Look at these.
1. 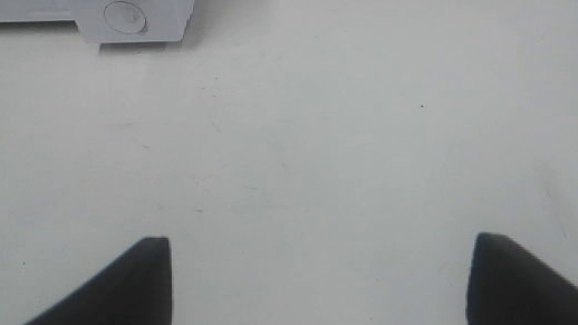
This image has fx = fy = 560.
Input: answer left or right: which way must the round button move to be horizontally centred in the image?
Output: Right.
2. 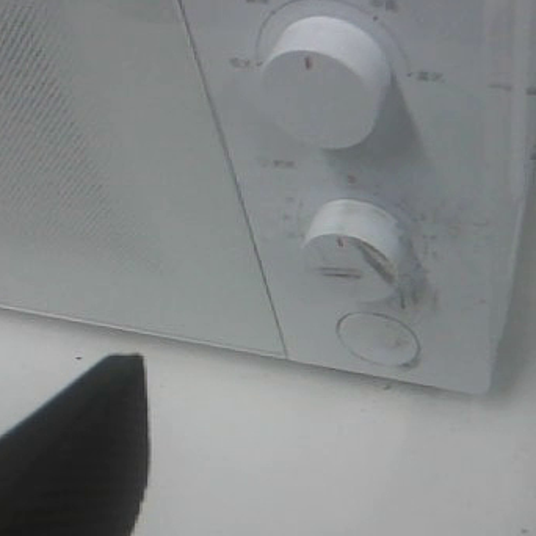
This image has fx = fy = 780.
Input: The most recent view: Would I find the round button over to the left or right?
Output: Right.
